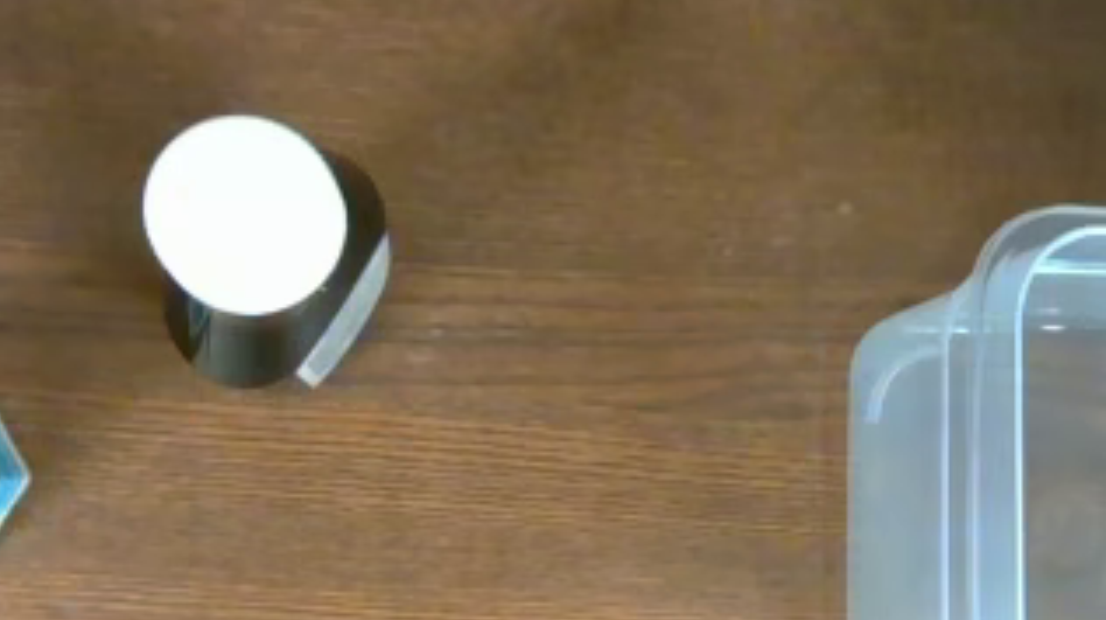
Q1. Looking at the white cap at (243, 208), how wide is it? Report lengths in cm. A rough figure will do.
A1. ~3cm.

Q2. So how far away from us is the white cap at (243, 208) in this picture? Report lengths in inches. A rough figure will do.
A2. ~7in.

